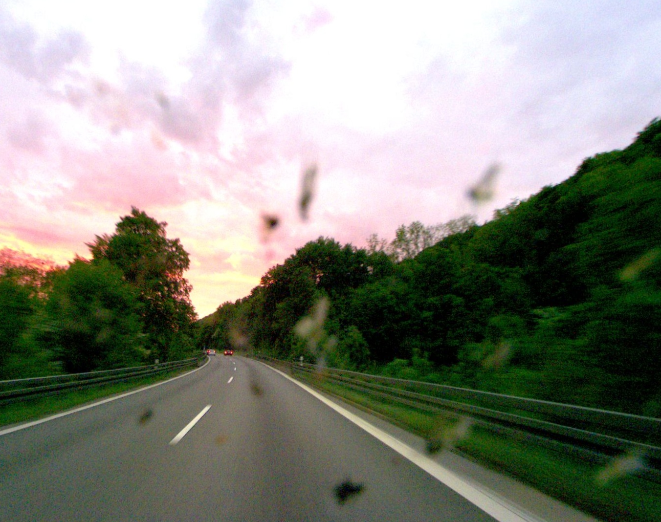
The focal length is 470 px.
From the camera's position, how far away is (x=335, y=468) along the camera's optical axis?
6015 mm

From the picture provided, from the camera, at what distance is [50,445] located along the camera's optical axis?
7324mm

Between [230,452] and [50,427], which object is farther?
[50,427]

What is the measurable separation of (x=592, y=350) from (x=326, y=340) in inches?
1837

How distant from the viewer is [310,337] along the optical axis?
2623 inches

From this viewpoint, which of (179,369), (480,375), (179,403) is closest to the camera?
(179,403)

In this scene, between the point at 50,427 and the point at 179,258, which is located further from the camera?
the point at 179,258

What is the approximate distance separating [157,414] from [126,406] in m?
2.49

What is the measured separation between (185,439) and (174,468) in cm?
229

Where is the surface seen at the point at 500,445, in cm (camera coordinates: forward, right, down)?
(672, 236, 256)

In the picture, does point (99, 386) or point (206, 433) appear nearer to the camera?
point (206, 433)

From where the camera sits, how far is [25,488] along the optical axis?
4.77 metres

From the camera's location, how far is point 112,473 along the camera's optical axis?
5.49m

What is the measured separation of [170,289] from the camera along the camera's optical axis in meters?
55.6

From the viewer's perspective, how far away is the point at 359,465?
6.28m

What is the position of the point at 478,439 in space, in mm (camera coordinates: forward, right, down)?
(7238, 2214, 2671)

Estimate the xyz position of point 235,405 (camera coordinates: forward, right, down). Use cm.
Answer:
(1398, -296, 437)

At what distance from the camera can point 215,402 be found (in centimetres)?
1485

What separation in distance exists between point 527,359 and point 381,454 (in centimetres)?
1542

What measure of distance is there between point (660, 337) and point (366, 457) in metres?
16.4

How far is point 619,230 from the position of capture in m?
27.2

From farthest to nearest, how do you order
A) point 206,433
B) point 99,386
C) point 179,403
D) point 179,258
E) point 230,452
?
point 179,258 → point 99,386 → point 179,403 → point 206,433 → point 230,452

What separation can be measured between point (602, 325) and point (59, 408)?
77.2ft
